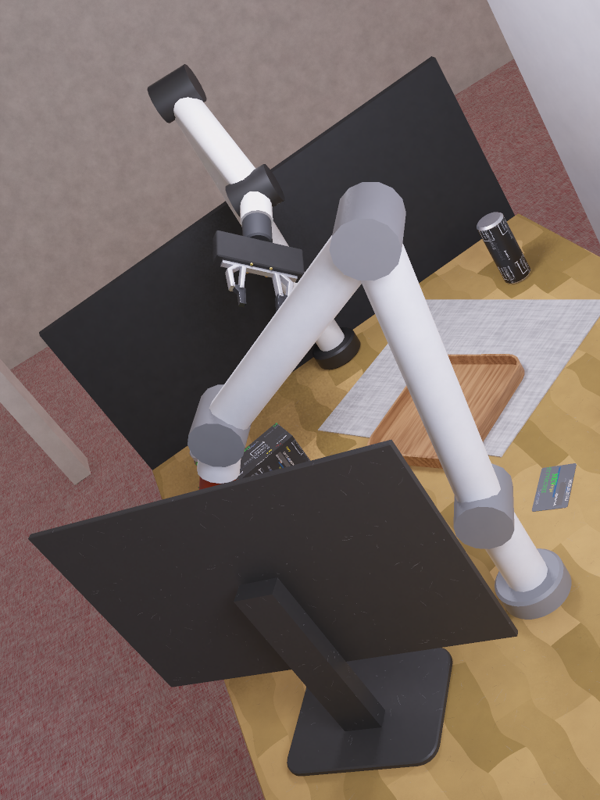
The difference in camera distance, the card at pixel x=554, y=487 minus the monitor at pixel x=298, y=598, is 0.3 m.
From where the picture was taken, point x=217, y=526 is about 1.2 m away.
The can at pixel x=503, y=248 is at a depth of 1.9 m.
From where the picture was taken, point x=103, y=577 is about 1.3 m away.
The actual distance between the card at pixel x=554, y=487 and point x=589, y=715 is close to 0.4 m.
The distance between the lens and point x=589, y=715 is 1.2 m.
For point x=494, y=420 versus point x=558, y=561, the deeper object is point x=494, y=420.
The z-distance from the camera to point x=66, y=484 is 4.0 m.
